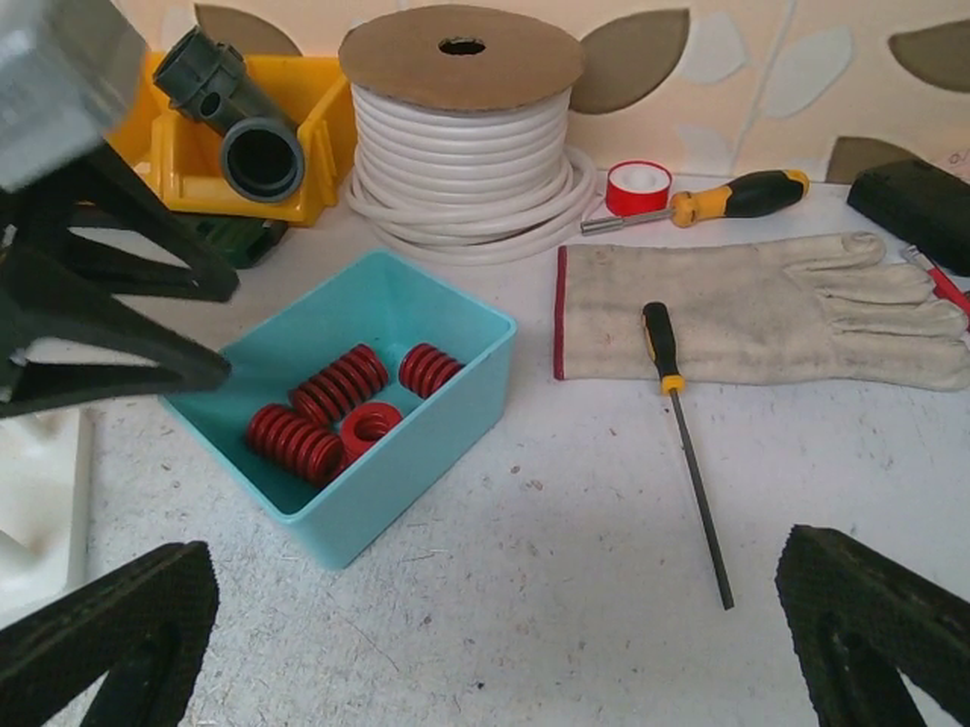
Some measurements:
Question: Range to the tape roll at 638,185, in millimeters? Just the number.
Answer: 469

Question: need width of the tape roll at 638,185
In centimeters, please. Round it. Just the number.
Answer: 5

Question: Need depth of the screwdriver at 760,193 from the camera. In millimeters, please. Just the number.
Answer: 447

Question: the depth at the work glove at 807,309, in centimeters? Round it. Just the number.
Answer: 36

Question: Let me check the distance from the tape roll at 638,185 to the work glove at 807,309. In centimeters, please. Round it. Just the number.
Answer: 17

